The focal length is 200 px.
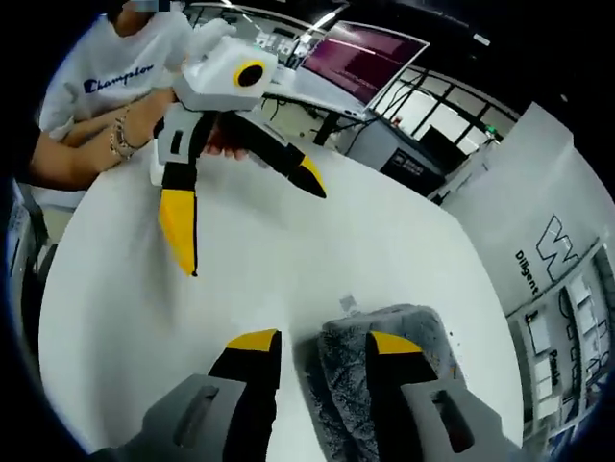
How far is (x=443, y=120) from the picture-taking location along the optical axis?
2752 mm

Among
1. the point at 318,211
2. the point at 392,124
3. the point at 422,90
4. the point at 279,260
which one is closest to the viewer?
the point at 279,260

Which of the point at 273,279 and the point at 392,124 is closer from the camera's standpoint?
the point at 273,279

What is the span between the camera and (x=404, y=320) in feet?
0.577

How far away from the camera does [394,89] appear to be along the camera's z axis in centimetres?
377.8

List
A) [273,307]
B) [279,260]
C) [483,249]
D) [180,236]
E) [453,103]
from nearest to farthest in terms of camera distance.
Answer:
[180,236], [273,307], [279,260], [483,249], [453,103]

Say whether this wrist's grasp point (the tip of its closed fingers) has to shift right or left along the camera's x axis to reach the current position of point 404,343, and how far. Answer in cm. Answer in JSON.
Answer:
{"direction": "right", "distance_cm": 3.3}

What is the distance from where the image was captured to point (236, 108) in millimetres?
146

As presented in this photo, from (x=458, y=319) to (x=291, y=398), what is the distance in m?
0.367

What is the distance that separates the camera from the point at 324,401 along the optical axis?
133mm

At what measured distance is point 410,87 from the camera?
3348 mm

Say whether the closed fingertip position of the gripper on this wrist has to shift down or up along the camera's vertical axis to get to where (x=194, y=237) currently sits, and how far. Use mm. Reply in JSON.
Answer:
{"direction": "up", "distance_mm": 57}

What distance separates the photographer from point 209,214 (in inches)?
8.10

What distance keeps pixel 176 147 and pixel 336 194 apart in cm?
28.8

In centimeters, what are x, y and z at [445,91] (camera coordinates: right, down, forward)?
(253.7, -295.9, 261.4)

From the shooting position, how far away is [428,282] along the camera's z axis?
1.109 feet

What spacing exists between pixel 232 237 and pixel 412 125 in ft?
14.610

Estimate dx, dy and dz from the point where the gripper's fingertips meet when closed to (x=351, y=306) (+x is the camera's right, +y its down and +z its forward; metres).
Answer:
(0.027, 0.020, 0.096)

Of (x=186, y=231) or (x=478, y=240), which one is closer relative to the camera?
(x=186, y=231)

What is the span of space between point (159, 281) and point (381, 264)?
28.9 cm

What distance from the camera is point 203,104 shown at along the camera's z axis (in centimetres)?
11.3

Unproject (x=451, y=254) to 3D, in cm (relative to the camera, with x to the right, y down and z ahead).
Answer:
(38.2, 3.9, 49.3)

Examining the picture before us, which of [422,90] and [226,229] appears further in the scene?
[422,90]

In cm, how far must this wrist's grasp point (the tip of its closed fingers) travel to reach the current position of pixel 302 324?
6.7

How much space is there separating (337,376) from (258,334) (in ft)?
0.238

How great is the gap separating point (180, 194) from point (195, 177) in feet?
0.053

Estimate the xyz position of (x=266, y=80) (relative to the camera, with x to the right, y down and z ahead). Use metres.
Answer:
(-0.044, -0.140, 0.132)
